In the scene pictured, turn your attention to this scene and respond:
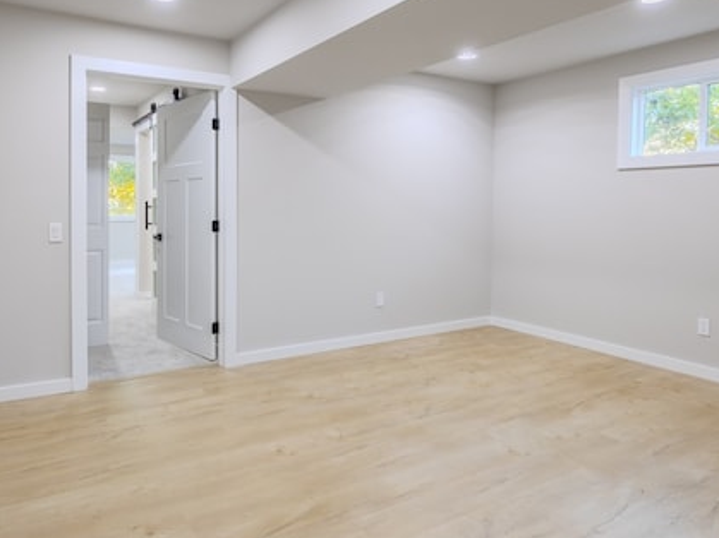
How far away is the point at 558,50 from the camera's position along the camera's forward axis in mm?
4701

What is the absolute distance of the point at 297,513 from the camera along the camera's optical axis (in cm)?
233

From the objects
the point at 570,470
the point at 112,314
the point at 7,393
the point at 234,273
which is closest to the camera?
the point at 570,470

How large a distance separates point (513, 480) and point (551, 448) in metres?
0.47

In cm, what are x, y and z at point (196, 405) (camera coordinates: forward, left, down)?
(356, 106, 88)

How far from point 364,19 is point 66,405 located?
2.95 meters

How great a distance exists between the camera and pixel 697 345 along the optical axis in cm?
445

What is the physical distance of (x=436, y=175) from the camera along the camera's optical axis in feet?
18.5

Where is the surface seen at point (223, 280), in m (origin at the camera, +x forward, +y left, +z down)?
(4.40, 1.09, 0.09)

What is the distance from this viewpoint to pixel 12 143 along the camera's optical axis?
345 cm

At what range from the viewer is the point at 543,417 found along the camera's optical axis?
3.48 metres

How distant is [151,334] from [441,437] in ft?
11.5

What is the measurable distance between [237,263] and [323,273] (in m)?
0.82

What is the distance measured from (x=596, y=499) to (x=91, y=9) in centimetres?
400

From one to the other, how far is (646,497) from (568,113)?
3.77 m

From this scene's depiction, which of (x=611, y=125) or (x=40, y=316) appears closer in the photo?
(x=40, y=316)

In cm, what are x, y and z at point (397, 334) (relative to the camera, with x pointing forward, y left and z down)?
(541, -35, 63)

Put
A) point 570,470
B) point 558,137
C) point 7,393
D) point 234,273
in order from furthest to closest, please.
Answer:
point 558,137 → point 234,273 → point 7,393 → point 570,470

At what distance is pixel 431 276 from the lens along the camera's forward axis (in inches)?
223

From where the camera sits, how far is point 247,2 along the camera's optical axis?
3.47m

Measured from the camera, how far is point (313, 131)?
476 centimetres

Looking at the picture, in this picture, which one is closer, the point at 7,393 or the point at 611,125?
the point at 7,393

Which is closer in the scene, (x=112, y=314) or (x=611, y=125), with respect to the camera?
(x=611, y=125)
